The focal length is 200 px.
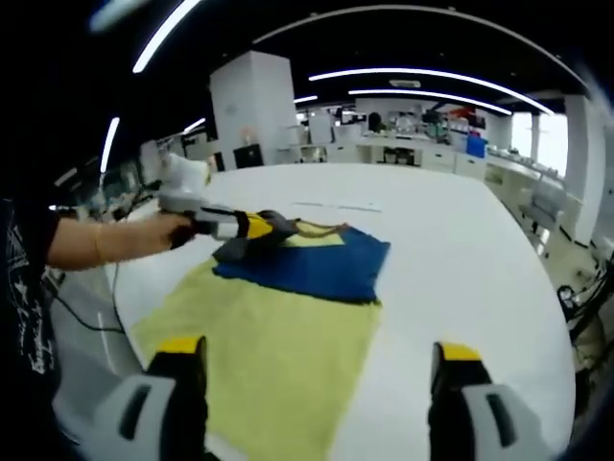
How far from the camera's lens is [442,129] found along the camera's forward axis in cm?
406.1

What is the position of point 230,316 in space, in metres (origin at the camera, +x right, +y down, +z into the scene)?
(-0.125, 0.100, 0.265)

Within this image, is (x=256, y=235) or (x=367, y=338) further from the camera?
(x=256, y=235)

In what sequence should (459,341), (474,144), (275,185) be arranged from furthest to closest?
(474,144) > (275,185) > (459,341)

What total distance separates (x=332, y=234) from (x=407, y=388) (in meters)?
0.321

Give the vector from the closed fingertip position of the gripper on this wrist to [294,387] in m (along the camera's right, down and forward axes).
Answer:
(-0.035, 0.092, 0.048)

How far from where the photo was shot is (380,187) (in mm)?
667

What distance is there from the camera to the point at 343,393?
0.165 meters

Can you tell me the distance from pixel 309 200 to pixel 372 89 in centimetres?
659.1

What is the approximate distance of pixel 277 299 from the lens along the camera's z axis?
28.9 cm

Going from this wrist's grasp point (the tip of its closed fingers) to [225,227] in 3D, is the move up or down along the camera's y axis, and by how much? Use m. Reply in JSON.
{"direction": "up", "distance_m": 0.084}

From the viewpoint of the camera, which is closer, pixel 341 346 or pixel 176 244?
pixel 341 346

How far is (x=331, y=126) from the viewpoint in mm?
2214

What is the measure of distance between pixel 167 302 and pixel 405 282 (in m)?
0.420

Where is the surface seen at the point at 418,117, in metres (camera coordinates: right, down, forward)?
(3.034, -3.861, 4.485)

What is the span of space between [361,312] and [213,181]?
1343mm

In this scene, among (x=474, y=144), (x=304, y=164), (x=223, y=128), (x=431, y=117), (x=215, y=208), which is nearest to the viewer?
(x=215, y=208)

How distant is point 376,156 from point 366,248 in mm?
4477

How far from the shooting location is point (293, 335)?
0.768 ft

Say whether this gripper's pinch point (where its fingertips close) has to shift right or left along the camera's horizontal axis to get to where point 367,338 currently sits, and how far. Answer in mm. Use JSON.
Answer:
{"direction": "right", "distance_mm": 50}

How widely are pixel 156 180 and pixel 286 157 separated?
294.5 centimetres

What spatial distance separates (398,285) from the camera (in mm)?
283

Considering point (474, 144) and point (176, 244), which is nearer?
point (176, 244)

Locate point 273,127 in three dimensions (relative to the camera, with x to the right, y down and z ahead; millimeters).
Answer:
(-651, -1854, 2650)

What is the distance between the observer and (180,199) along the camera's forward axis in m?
0.206

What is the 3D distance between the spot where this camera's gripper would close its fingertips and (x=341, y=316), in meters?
0.129

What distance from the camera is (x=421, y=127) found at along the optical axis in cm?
453.5
